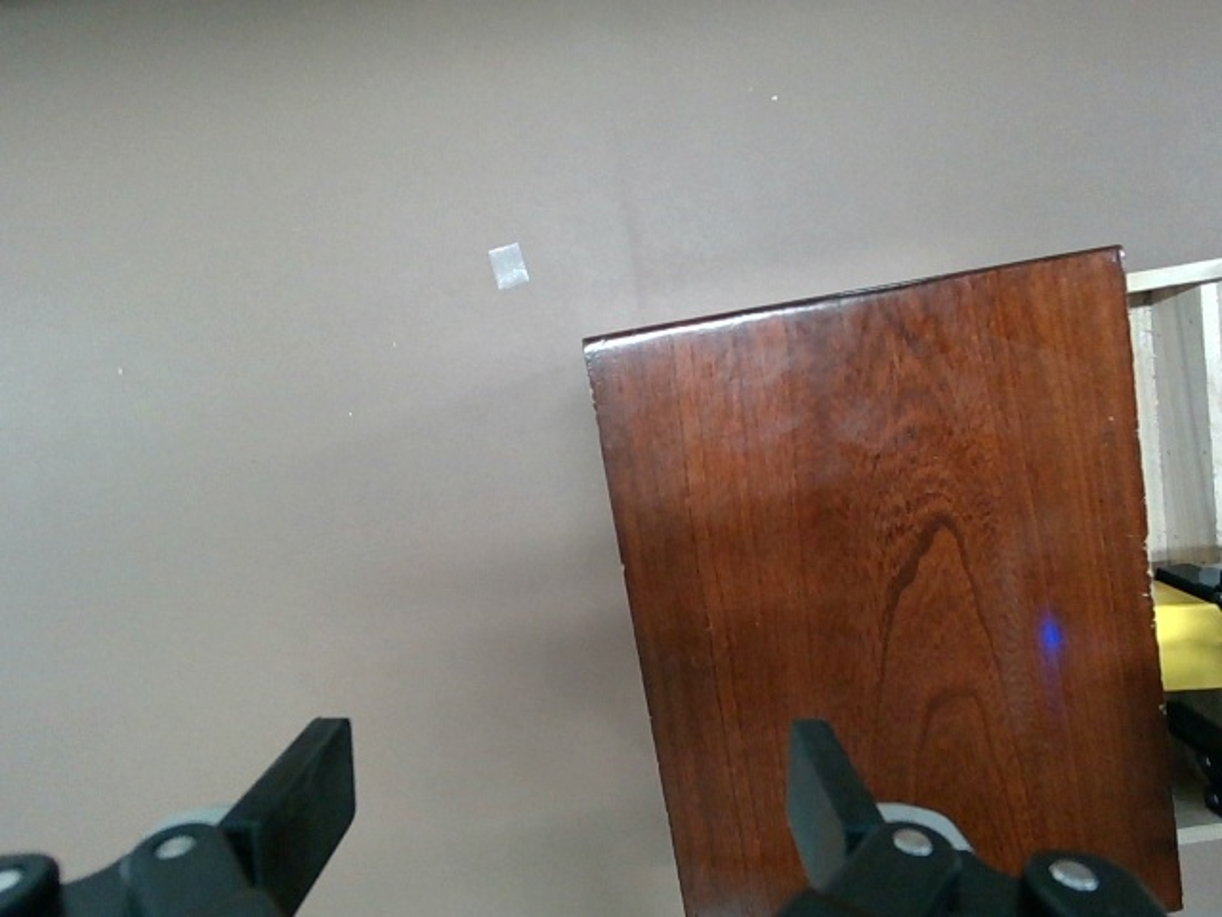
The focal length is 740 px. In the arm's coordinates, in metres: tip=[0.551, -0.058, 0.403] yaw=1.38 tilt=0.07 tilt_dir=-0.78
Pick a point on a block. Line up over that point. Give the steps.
Block: pixel (1188, 640)
Where the gripper would land: (612, 533)
Error right in the image ≈ 0.308 m
Error up in the image ≈ -0.071 m
Image right, in the arm's axes = (cos(yaw), sin(yaw)) = (cos(1.38), sin(1.38)) = (0.190, 0.982)
Image up, in the arm's axes = (-sin(yaw), cos(yaw)) = (-0.982, 0.190)
Move = error right × image right + error up × image up = 0.308 × (0.190, 0.982) + (-0.071) × (-0.982, 0.190) = (0.128, 0.289) m
Goal = tip + move = (0.551, -0.058) + (0.128, 0.289) = (0.679, 0.231) m
Length of the move = √(0.128² + 0.289²) = 0.316 m
Lined up before moving (within 0.02 m)? 0.316 ≥ 0.02, so no
